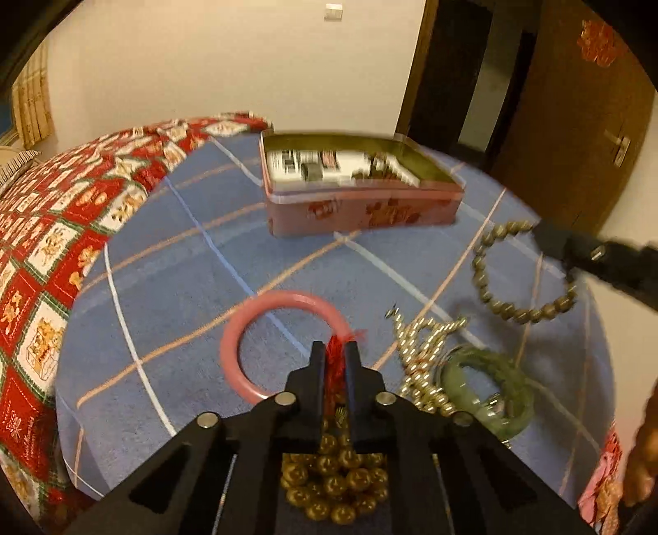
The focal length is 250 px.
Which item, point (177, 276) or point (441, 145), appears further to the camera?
point (441, 145)

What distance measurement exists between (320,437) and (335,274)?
0.133 m

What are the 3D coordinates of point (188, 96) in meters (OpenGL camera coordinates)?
(-0.876, 1.143, -1.044)

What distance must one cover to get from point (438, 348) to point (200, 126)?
1.822 ft

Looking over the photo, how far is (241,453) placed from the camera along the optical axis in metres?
0.052

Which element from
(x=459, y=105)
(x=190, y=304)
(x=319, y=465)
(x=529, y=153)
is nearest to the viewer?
(x=319, y=465)

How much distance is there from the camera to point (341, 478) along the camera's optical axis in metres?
0.085

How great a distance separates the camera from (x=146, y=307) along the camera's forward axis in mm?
139

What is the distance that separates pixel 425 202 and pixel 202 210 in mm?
214

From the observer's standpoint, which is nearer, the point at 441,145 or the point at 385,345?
the point at 385,345

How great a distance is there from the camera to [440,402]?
11.4 centimetres

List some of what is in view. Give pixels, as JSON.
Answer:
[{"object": "brown bead bracelet", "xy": [494, 296]}, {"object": "red tassel", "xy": [338, 354]}]

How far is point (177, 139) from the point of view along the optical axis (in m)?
0.334

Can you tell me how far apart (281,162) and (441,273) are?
0.750 ft

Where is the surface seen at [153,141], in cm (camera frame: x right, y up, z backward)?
(-33.0, 26.2, -32.6)

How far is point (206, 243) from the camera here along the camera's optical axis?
0.620 feet

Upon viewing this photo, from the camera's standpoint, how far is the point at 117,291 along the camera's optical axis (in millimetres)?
139

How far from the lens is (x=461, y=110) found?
7.190 feet
